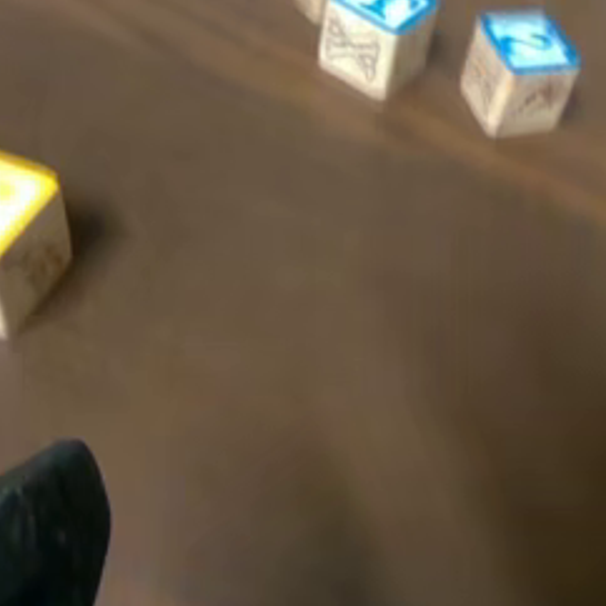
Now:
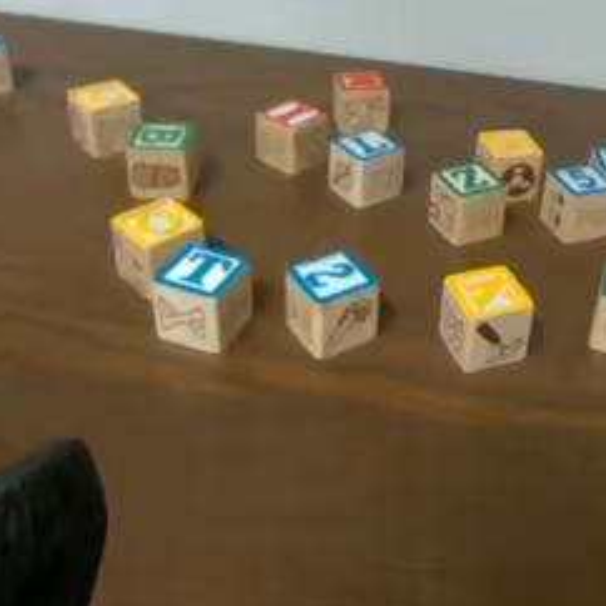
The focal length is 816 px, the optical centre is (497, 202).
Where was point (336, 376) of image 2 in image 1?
[505, 159]
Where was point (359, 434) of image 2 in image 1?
[526, 229]
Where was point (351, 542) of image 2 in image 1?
[507, 344]
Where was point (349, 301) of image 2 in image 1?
[544, 80]
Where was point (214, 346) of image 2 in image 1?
[380, 90]
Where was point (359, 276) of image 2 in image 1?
[559, 55]
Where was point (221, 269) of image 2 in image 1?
[407, 5]
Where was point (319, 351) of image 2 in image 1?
[492, 127]
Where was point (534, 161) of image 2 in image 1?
out of view
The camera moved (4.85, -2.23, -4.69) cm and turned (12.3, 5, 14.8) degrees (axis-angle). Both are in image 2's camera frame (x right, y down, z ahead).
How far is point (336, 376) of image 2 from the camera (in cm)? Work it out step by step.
Match in image 1: (505, 159)
Lens distortion: small
Corrected for the turn = (505, 159) rotated by (-12.3, -5, -14.8) degrees = (445, 342)
Shift in x = 445 − 336 = 109 px
Pixels from centre = 445 − 497 = -52 px
Depth = (focal length × move right − pixels from centre × move ahead) / shift = (816 × 4.85 − (-52) × (-4.69)) / 109 = (3957.6 − 243.88) / 109 = 3713.72 / 109 = 34.1 cm
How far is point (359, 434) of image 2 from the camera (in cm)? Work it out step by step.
Match in image 1: (526, 229)
Lens distortion: small
Corrected for the turn = (526, 229) rotated by (-12.3, -5, -14.8) degrees = (484, 407)
Shift in x = 484 − 359 = 125 px
Pixels from centre = 484 − 497 = -13 px
Depth = (focal length × move right − pixels from centre × move ahead) / shift = (816 × 4.85 − (-13) × (-4.69)) / 125 = (3957.6 − 60.97) / 125 = 3896.63 / 125 = 31.2 cm
